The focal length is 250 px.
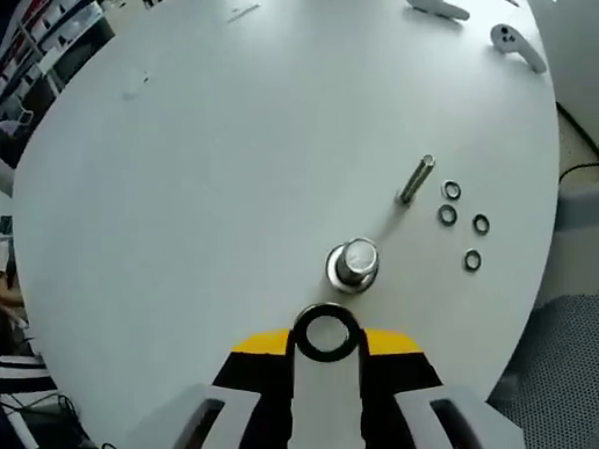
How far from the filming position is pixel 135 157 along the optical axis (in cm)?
25.0

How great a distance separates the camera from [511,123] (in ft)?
0.676

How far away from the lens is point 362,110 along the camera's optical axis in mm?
227

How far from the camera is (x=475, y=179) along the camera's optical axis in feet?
0.631

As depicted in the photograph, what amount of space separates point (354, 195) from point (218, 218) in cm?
12.0

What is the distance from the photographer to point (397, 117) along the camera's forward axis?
22.0cm

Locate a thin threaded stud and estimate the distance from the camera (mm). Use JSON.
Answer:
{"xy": [416, 180], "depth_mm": 157}

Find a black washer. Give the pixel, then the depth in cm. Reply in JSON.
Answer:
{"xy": [325, 333], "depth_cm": 17.1}

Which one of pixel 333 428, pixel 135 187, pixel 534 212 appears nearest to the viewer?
pixel 333 428

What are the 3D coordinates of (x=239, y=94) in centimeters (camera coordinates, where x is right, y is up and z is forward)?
(-7.3, 15.1, 25.4)

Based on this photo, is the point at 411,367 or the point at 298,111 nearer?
the point at 411,367

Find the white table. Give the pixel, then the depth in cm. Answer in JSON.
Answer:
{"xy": [225, 147], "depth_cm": 23.2}

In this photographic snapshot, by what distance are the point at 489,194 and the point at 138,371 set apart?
39.4 cm

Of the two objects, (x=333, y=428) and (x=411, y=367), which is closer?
(x=411, y=367)

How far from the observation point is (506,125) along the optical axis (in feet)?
0.674

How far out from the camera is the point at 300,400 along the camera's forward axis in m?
0.159

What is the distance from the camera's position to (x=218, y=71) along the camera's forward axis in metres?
0.275

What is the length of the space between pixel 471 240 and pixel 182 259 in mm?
258

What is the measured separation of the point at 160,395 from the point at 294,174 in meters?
0.253

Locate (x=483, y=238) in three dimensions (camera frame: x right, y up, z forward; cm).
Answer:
(16.4, -1.3, 17.6)
